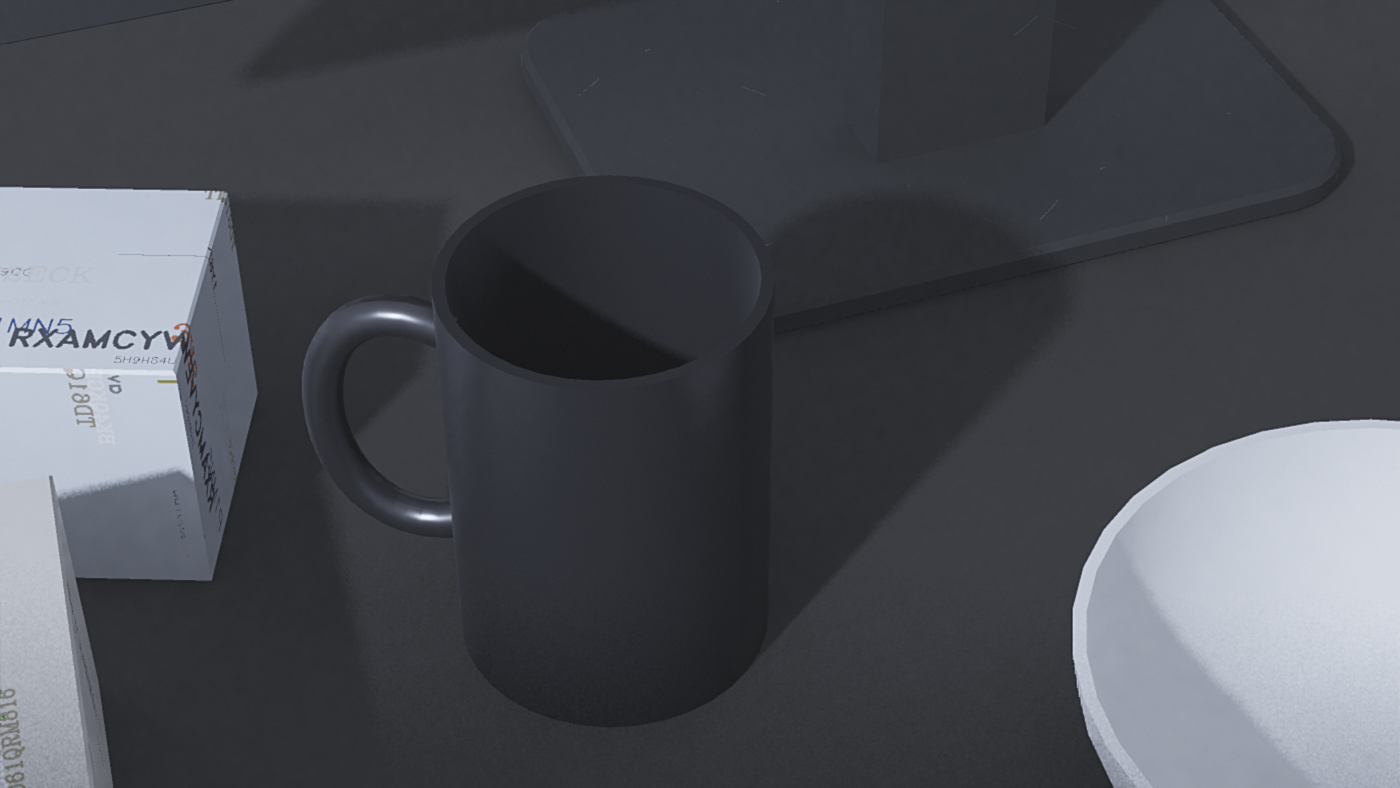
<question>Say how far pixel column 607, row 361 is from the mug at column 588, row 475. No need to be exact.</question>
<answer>8 cm</answer>
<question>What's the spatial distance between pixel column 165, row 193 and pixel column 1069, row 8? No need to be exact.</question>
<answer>32 cm</answer>
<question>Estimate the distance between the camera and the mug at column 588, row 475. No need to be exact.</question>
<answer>59 cm</answer>
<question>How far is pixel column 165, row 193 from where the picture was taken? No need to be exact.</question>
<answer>69 cm</answer>
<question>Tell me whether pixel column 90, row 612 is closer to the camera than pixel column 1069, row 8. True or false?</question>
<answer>true</answer>
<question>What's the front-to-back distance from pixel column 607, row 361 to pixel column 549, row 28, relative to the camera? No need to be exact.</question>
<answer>19 cm</answer>
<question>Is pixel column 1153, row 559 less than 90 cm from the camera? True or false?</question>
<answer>true</answer>
